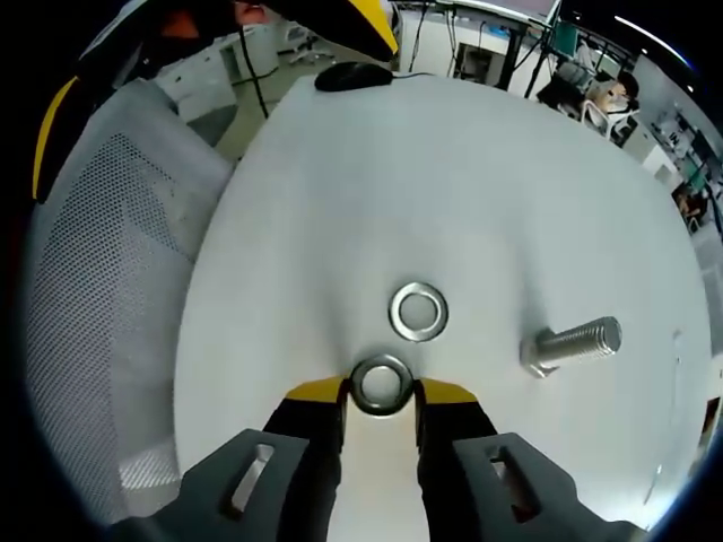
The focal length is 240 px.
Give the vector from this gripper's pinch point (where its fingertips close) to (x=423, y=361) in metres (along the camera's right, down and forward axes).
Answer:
(0.025, -0.014, 0.001)

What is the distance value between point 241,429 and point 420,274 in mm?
152

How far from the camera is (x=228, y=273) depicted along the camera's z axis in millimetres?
151

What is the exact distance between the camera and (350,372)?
0.126 m

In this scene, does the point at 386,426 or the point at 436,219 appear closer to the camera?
the point at 386,426

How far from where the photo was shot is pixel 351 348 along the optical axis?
13.1 cm

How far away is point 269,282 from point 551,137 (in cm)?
39.6

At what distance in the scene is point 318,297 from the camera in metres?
0.143

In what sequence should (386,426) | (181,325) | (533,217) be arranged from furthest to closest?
(533,217) > (181,325) > (386,426)

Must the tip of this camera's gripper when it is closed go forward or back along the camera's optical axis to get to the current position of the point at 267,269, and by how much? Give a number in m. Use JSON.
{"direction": "forward", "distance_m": 0.026}

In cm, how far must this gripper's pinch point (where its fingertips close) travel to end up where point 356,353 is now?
2.3

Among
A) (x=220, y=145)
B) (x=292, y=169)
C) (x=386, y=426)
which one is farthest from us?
(x=220, y=145)

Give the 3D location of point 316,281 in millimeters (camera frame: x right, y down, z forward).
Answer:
(-35, 3, 147)

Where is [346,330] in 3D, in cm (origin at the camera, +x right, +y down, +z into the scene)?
(-1.5, 3.1, 13.5)

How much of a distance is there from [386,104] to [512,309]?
26.1cm

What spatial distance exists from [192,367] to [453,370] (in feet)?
0.564

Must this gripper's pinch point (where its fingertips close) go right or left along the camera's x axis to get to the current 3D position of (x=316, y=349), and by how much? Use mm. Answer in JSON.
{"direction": "left", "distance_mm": 36}

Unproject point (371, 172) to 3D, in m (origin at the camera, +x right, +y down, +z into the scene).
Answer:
(-0.001, -0.086, 0.184)

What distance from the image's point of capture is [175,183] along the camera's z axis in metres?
0.150

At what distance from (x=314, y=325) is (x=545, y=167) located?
0.917ft

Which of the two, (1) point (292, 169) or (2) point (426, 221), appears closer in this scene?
(2) point (426, 221)

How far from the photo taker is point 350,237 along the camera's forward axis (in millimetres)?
159

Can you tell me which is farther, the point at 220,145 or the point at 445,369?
the point at 220,145

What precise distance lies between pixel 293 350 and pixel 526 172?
260mm

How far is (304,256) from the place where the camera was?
0.506 ft

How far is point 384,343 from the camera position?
0.431 ft

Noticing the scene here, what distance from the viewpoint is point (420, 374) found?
124 mm
